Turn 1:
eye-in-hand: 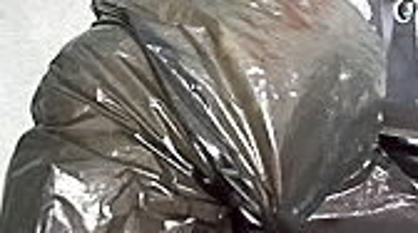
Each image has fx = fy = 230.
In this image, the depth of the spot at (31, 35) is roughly 0.634 meters.
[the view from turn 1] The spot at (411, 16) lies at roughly 0.516 meters from the camera.
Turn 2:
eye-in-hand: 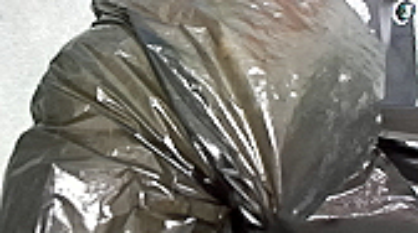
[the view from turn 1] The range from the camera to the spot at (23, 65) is 0.638 meters.
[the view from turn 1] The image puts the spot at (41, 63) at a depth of 0.645 meters.
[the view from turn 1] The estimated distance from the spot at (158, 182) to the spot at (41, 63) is 0.720 meters.
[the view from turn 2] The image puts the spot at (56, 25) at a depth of 0.643 meters.
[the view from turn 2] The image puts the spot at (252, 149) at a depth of 0.111 meters.
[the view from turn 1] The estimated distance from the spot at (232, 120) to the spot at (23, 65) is 0.764 meters.
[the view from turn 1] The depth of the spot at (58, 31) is 0.646 meters.
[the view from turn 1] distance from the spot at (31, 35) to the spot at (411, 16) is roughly 0.971 meters
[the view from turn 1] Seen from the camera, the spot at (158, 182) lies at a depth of 0.119 meters.
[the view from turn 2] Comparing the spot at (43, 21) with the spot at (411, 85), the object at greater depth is the spot at (43, 21).
